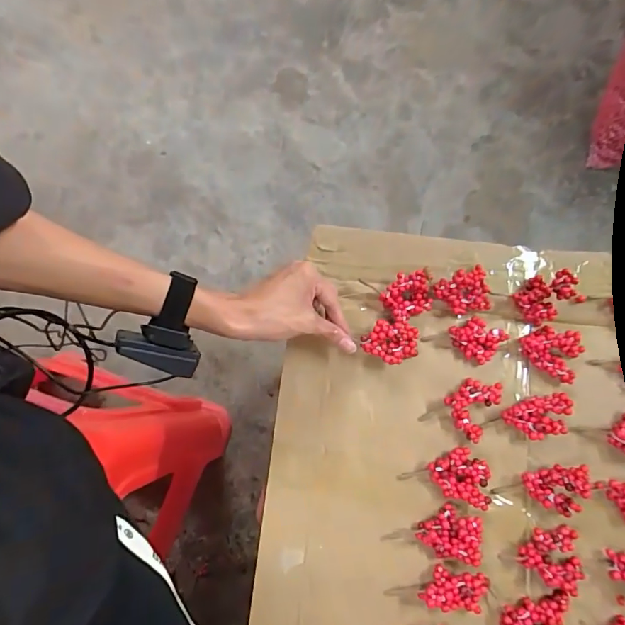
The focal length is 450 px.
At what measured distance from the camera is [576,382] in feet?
1.604

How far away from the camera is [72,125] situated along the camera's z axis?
41.73 inches

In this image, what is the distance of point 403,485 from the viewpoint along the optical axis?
464 mm

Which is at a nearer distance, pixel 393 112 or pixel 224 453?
pixel 224 453

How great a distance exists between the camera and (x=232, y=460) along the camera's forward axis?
0.911 metres

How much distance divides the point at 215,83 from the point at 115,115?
24.7 centimetres

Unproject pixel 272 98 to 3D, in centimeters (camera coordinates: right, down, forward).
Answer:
(-9.8, -52.1, 110.7)

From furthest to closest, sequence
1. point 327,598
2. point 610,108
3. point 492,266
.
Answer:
1. point 610,108
2. point 492,266
3. point 327,598

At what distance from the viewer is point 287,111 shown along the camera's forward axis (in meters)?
1.108

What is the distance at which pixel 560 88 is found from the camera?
113.7 cm

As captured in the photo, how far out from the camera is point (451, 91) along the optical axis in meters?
1.116

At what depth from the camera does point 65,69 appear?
3.579ft

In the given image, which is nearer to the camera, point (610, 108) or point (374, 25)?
point (610, 108)

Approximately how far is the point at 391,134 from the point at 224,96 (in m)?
0.412

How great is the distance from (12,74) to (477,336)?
1247 millimetres

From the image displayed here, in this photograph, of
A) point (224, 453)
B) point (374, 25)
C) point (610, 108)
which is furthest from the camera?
point (374, 25)

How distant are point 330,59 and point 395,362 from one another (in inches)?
37.96

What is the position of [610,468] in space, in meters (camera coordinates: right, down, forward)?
(0.306, 0.159, 0.465)

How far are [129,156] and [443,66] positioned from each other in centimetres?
80.7

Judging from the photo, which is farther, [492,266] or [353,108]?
[353,108]

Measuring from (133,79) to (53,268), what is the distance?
93.1 cm

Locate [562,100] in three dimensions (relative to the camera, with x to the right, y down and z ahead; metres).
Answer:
(0.624, -0.529, 1.130)

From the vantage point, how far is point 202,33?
47.22 inches
